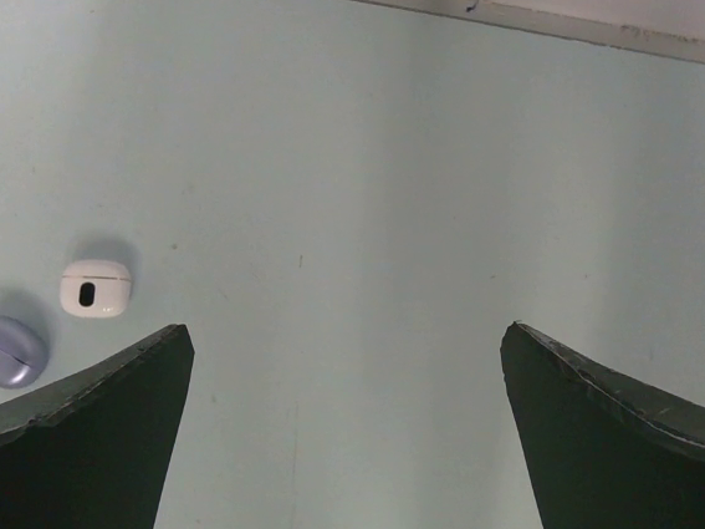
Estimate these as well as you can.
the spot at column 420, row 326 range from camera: 41.7 cm
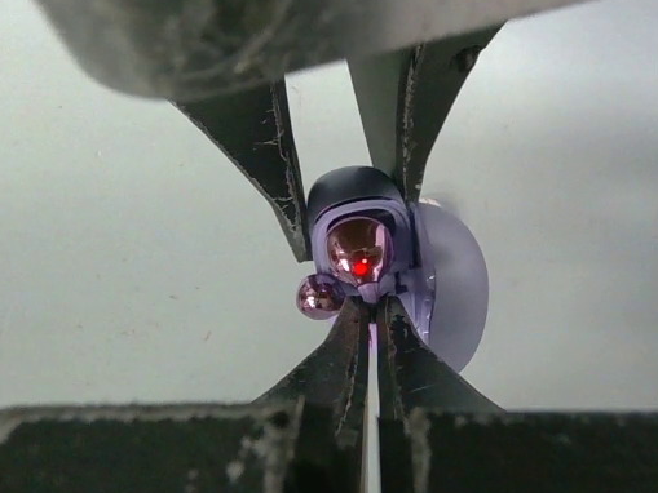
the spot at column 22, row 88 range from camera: 37.2 cm
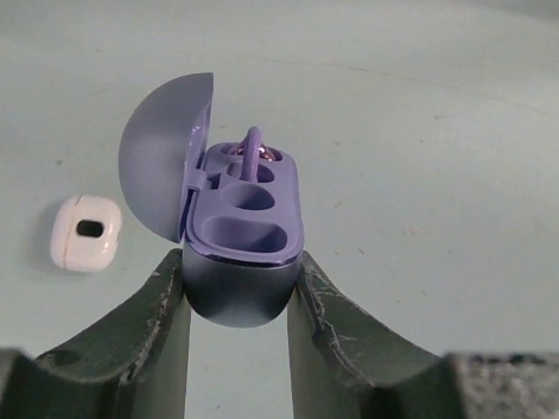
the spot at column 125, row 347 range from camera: 8.2 cm
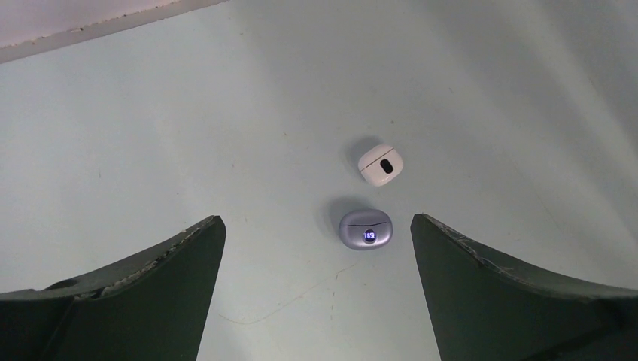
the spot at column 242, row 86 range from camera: 42.1 cm
